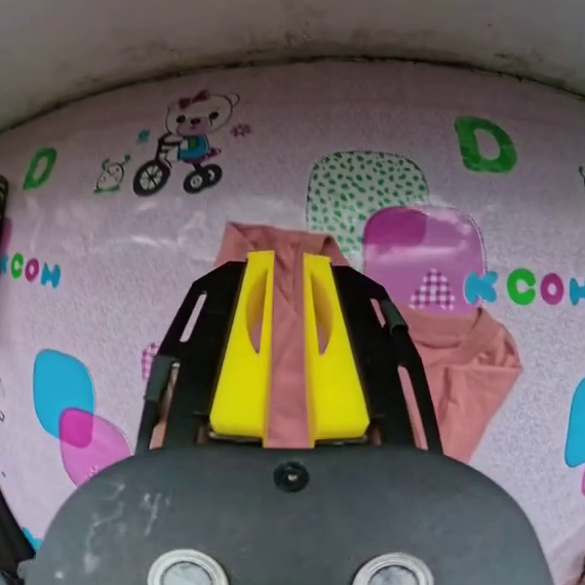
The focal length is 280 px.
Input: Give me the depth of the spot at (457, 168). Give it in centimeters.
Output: The spot at (457, 168) sits 30.3 centimeters from the camera.
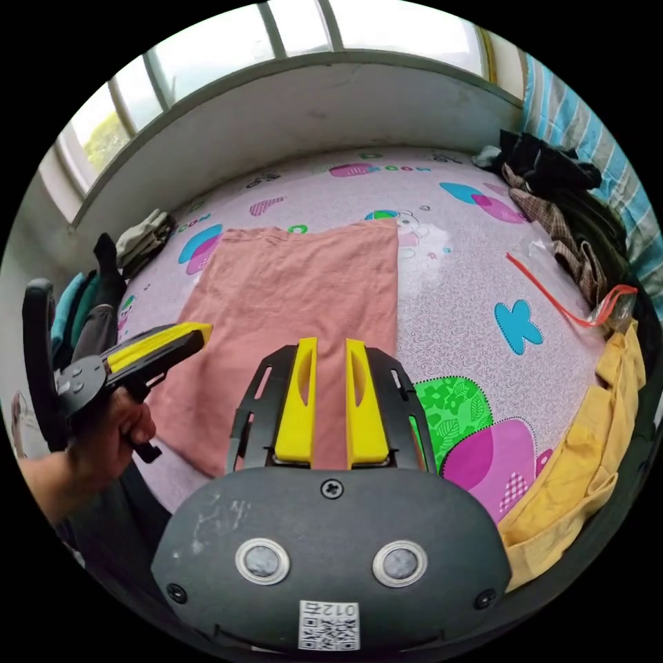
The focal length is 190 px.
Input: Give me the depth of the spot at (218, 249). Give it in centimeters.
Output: The spot at (218, 249) sits 34.3 centimeters from the camera.
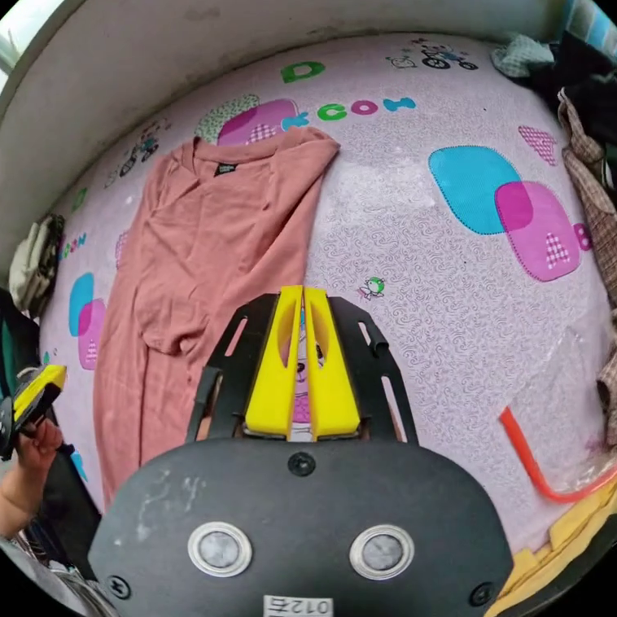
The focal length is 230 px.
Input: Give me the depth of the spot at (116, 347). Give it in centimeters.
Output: The spot at (116, 347) sits 28.7 centimeters from the camera.
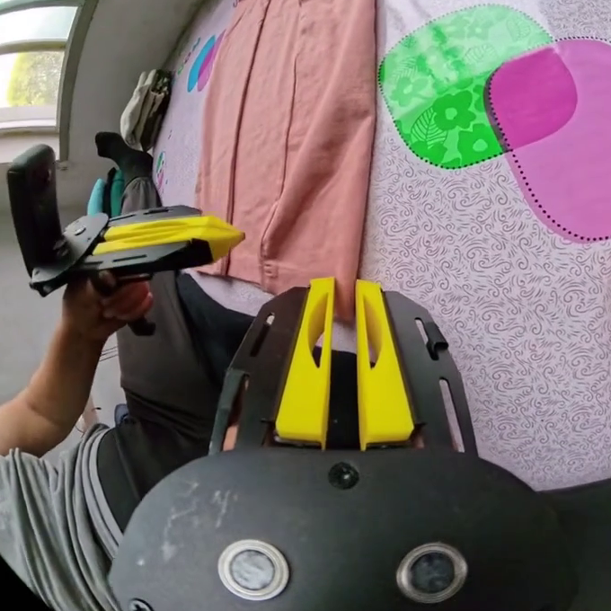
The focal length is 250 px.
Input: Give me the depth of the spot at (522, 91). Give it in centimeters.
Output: The spot at (522, 91) sits 8.0 centimeters from the camera.
